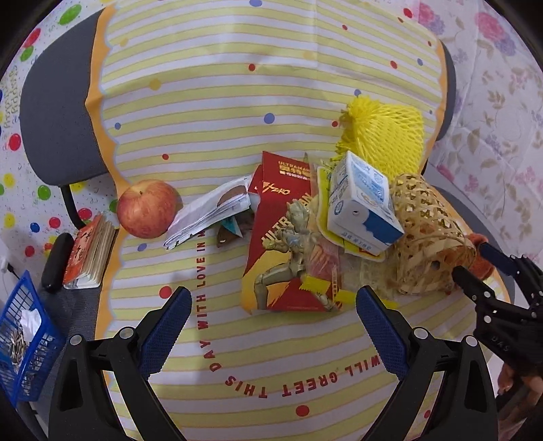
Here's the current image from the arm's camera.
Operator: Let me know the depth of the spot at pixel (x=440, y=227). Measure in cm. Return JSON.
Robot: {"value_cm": 14.6}
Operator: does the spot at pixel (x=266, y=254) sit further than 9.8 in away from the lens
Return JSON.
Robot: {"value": false}
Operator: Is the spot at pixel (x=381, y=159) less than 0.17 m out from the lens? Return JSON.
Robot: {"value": false}
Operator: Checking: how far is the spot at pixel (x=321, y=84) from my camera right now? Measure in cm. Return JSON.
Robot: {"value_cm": 21.4}
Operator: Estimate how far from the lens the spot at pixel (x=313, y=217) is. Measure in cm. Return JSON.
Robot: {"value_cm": 19.7}
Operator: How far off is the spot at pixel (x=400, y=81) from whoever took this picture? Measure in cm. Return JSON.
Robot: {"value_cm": 22.2}
